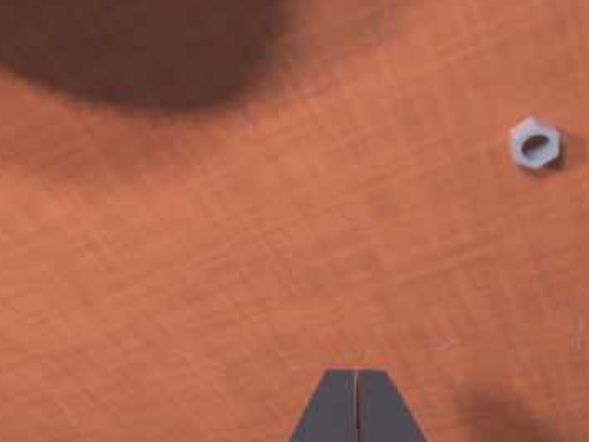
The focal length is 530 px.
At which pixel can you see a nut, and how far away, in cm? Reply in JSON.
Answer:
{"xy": [538, 152], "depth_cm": 15.7}

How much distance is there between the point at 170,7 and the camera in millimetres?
151

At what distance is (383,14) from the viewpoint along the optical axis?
144 millimetres

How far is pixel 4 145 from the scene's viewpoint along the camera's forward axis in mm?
186

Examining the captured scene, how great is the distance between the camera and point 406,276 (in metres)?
0.196

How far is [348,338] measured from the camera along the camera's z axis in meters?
0.219

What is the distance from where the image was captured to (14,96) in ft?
0.572

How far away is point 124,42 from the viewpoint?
159 millimetres

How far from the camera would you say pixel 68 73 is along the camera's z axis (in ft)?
0.549
